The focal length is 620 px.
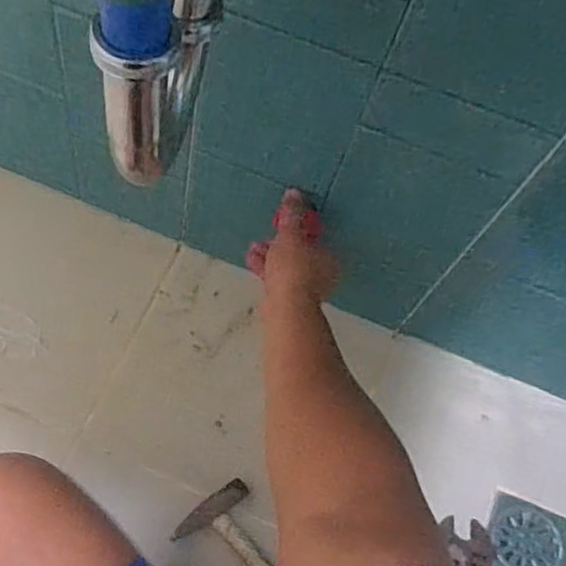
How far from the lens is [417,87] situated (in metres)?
0.581

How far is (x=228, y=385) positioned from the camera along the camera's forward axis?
762mm

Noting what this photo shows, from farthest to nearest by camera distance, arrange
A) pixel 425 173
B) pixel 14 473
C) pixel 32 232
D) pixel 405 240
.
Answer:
pixel 32 232, pixel 405 240, pixel 425 173, pixel 14 473

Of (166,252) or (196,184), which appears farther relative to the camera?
(166,252)

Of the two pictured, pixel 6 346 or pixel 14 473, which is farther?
pixel 6 346

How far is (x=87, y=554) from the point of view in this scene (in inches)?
18.54

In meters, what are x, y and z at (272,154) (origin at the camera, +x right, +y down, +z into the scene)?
(-0.018, -0.125, 0.696)

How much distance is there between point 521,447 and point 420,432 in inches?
5.03

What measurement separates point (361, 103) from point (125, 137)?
30.2 cm

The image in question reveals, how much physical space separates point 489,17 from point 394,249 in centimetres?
23.9

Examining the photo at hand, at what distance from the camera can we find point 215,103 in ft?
2.235

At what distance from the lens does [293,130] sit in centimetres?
66.5

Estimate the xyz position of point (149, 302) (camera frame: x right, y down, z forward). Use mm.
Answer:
(-177, 27, 802)

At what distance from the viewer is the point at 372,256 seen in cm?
73.5

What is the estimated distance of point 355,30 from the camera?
1.848 feet

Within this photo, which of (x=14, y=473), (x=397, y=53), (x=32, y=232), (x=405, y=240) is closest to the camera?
(x=14, y=473)

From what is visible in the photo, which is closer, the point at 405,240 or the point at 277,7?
the point at 277,7

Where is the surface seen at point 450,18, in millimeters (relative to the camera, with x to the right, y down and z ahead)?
(115, -186, 546)

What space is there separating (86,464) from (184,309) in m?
0.242

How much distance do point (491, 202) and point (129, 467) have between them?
46.0 cm

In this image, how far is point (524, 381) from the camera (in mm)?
880

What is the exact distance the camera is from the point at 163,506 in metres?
0.662

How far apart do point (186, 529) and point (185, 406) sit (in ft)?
0.511
